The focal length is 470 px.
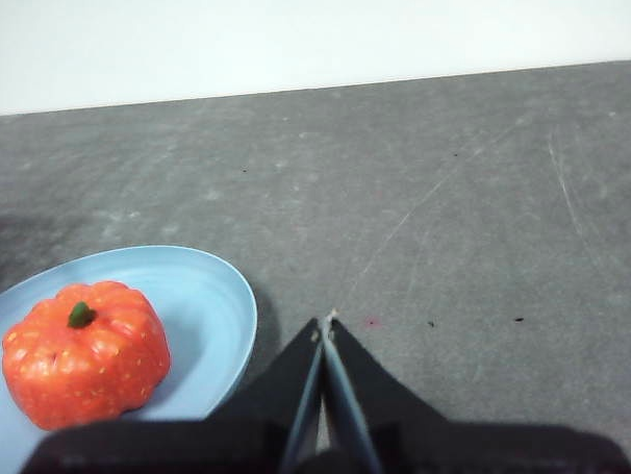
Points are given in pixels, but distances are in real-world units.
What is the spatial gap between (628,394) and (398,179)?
26.8cm

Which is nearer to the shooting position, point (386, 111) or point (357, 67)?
point (386, 111)

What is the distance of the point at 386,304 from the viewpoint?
31.1cm

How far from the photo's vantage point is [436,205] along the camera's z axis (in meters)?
0.404

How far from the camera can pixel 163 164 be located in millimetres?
546

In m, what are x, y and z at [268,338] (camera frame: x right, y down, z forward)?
(-0.030, 0.064, 0.298)

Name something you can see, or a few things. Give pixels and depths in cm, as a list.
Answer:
- pumpkin (85, 352): 22.8 cm
- plate (207, 303): 32.3 cm

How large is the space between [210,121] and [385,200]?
33.9 cm

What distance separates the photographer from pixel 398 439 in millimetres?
59

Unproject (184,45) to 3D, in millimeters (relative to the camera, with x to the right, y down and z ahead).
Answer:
(-198, -291, 720)

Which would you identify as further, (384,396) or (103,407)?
(103,407)

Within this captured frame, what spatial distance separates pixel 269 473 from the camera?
0.061 metres

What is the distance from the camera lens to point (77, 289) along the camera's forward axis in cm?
26.5

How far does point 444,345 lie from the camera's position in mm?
275

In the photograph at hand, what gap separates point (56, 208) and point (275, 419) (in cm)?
47.8

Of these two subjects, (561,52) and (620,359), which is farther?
(561,52)

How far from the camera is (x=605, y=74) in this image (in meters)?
0.639

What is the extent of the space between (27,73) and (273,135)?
46.1 cm
